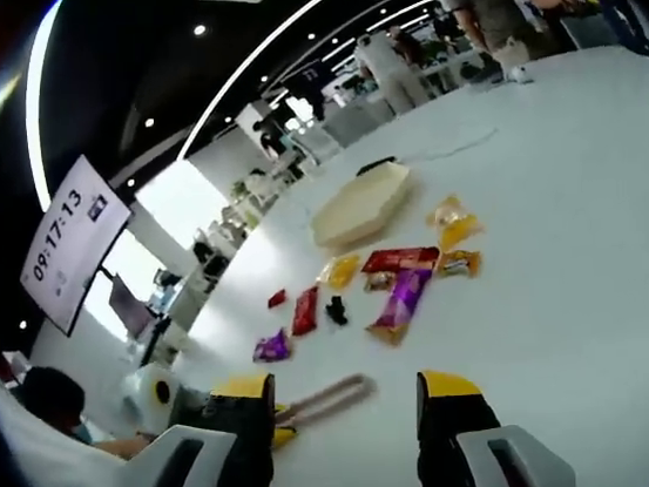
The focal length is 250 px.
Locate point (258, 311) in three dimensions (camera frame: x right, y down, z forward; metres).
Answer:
(-0.126, 0.127, 0.448)

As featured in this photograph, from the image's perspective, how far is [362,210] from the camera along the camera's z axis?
44.5 centimetres

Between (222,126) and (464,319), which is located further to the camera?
(222,126)

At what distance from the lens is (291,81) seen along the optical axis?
2.466 meters

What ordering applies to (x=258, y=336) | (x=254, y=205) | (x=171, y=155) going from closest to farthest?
(x=258, y=336) < (x=254, y=205) < (x=171, y=155)

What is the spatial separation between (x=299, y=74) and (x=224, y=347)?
301.1 cm

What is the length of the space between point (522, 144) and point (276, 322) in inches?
18.80

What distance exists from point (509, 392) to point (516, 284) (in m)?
0.090

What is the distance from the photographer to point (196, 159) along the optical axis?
5125 mm

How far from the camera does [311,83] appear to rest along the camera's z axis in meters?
2.524

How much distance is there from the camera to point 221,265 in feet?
8.115

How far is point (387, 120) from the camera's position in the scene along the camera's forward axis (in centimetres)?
167.6

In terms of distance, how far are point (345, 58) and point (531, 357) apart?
22.630ft

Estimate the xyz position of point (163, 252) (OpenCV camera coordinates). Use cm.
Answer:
(-325.4, 13.6, 425.8)

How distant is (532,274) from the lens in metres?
0.150

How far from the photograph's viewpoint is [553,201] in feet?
0.564

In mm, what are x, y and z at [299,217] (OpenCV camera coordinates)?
(-71, -74, 712)

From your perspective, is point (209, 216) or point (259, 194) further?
point (209, 216)

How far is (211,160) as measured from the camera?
5374 mm

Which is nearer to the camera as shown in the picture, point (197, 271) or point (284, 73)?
point (197, 271)

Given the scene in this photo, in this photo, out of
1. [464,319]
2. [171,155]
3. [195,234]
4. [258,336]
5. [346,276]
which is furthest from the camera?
[171,155]

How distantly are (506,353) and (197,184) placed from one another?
6.023m

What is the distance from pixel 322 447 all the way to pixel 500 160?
16.30 inches
